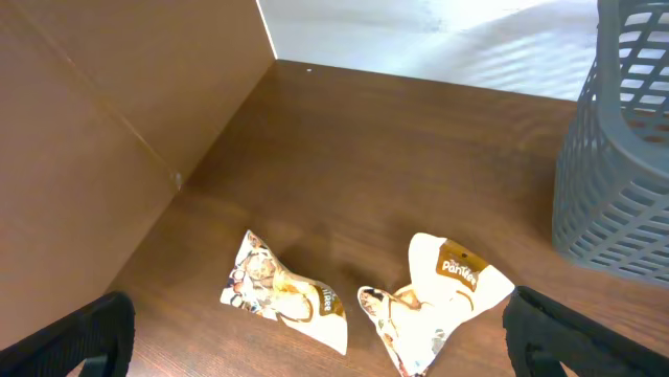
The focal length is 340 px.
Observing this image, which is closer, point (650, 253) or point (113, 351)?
point (113, 351)

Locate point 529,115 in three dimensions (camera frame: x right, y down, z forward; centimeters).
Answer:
(37.4, -14.3, 65.3)

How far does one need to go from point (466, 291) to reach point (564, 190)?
0.195 meters

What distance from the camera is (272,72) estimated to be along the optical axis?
33.80 inches

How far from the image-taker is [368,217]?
1.935 ft

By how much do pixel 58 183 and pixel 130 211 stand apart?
0.432 feet

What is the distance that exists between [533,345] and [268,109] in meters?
0.762

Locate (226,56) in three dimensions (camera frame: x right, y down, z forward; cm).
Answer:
(-23.4, -28.5, 72.2)

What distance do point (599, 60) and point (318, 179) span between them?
1.472 feet

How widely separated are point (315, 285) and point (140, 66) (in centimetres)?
45.3

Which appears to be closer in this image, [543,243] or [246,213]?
[543,243]

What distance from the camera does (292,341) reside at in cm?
49.7

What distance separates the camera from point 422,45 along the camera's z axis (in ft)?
2.267

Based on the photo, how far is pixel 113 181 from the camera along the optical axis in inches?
22.06

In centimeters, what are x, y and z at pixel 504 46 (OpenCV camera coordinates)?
(31.3, -26.5, 62.5)

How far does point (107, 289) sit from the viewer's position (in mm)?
596

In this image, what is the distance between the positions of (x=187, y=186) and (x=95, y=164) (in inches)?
7.36

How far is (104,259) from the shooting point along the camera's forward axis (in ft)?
1.899

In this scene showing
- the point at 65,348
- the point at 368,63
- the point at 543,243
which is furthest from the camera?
the point at 368,63

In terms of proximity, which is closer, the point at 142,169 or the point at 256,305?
the point at 256,305

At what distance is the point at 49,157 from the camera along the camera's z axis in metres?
0.466

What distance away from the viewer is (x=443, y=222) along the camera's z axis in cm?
56.1

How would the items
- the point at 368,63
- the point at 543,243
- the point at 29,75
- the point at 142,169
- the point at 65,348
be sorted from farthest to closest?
the point at 368,63 > the point at 142,169 > the point at 543,243 > the point at 29,75 > the point at 65,348
